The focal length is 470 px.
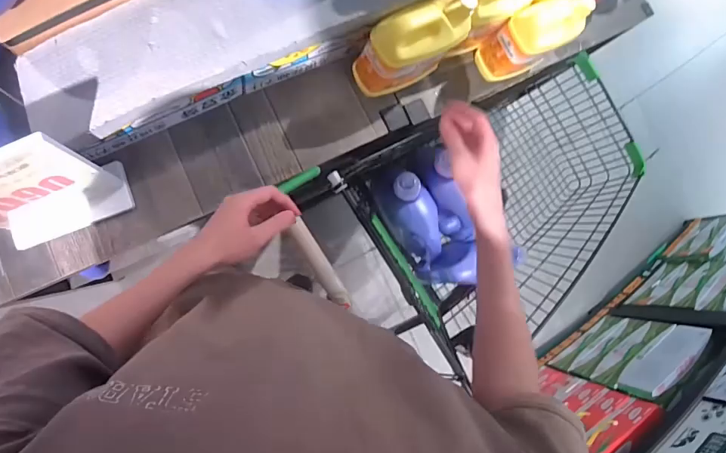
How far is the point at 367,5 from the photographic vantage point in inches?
21.08

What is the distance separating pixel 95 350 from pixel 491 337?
40.9cm

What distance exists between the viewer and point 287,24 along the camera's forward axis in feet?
1.672

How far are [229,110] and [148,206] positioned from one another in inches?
7.83

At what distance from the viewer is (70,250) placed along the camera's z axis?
0.621 metres

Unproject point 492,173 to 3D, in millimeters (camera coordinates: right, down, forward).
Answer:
(146, -56, 507)

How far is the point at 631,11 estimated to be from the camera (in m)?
0.907

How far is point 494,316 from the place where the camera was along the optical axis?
496 millimetres

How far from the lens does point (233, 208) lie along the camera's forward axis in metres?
0.516

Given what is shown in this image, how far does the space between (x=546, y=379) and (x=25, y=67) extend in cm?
163.1

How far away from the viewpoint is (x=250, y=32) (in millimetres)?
500

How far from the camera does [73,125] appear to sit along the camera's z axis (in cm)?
45.4

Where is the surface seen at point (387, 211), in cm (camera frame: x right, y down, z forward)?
(5.3, -3.3, 103.7)

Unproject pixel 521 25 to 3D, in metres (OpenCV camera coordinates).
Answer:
(0.242, -0.284, 0.613)

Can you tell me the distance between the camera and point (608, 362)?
130.9 cm
